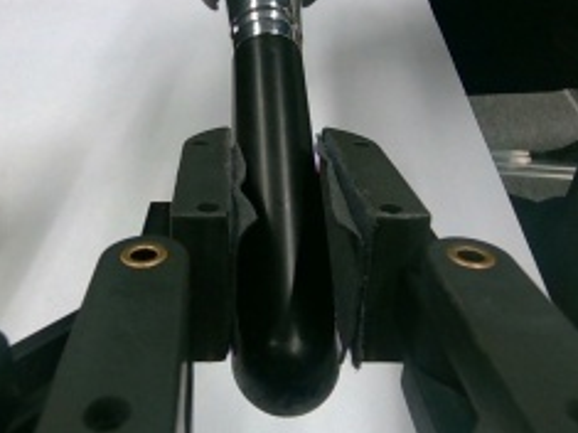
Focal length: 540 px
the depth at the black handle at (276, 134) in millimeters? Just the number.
110

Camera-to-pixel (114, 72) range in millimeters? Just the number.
352

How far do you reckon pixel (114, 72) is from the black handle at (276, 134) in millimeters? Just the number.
281

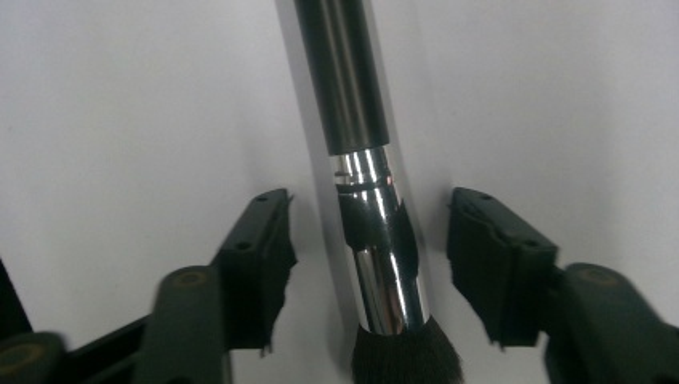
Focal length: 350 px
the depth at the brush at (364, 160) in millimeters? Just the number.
89

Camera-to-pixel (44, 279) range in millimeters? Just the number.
115

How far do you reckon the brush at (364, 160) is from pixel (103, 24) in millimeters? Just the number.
83

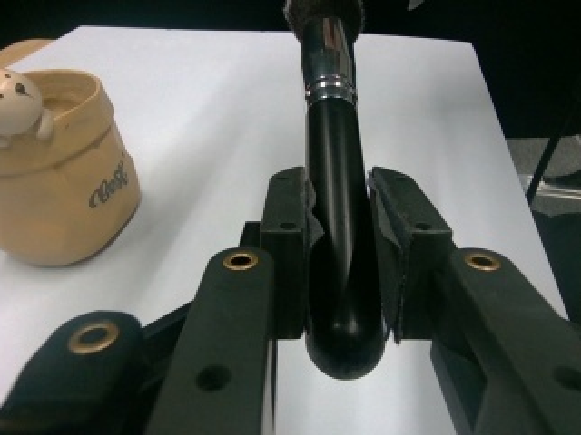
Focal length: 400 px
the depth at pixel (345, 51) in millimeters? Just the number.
144

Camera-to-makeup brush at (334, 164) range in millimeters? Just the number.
109

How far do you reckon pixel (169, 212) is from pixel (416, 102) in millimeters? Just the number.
238

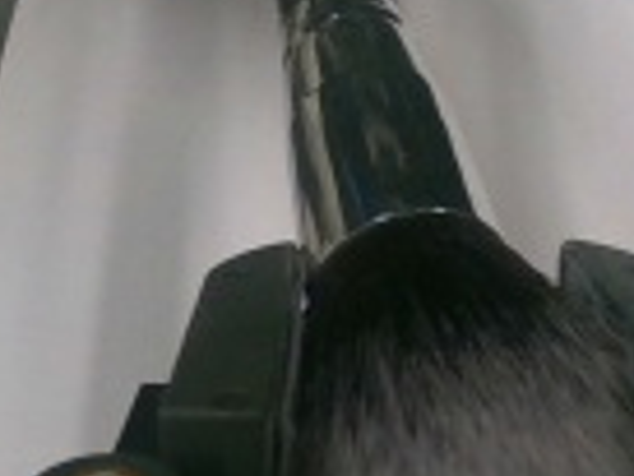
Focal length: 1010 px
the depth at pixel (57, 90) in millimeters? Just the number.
289

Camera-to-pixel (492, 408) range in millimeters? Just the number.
75

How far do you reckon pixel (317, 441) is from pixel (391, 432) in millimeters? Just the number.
6

